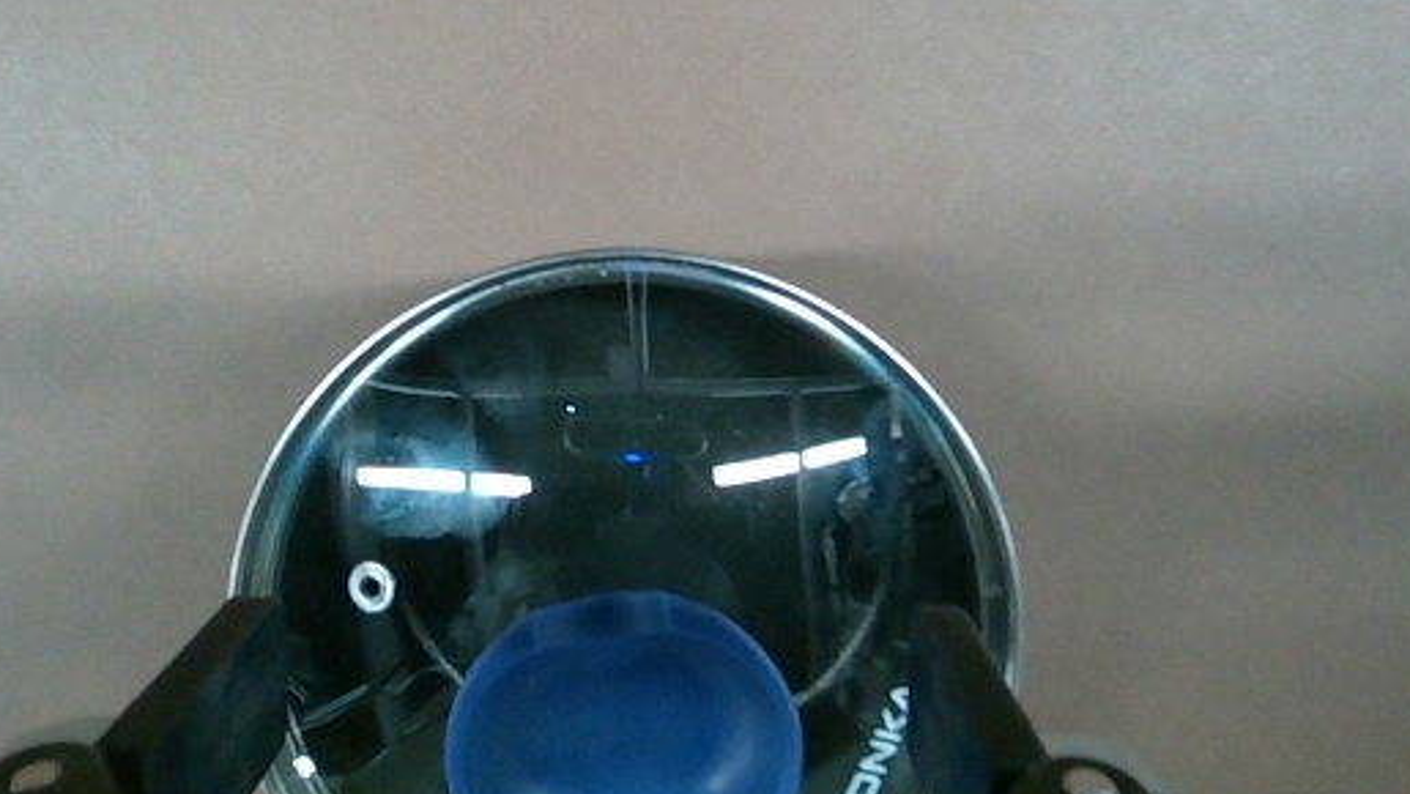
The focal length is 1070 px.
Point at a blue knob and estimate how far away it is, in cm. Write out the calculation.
Pixel: (625, 737)
Edges: (444, 765), (801, 734)
Size in pixels = sqrt((801 - 444)**2 + (765 - 734)**2) = 358 px
True size ~ 6.1 cm
Distance = focal length * true size / size in pixels = 1070 * 6.1 / 358 = 18.2 cm
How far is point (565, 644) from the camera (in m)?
0.179
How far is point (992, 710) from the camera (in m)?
0.121
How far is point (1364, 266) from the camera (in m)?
0.305
